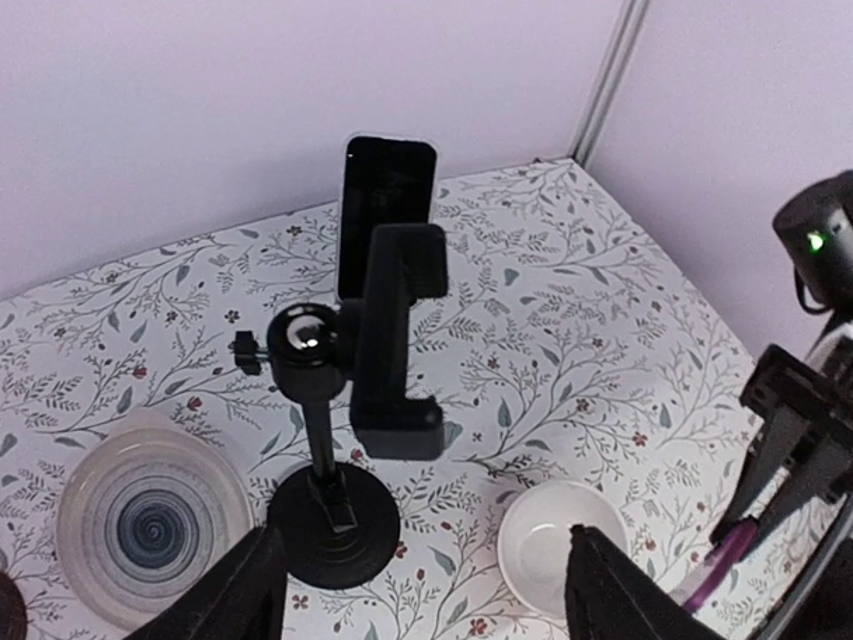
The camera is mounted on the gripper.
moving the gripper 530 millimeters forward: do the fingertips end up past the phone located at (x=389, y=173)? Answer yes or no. yes
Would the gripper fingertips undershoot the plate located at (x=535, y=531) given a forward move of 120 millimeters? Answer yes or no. yes
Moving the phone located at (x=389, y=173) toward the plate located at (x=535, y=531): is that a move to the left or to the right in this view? right
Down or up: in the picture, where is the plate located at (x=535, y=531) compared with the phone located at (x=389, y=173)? down
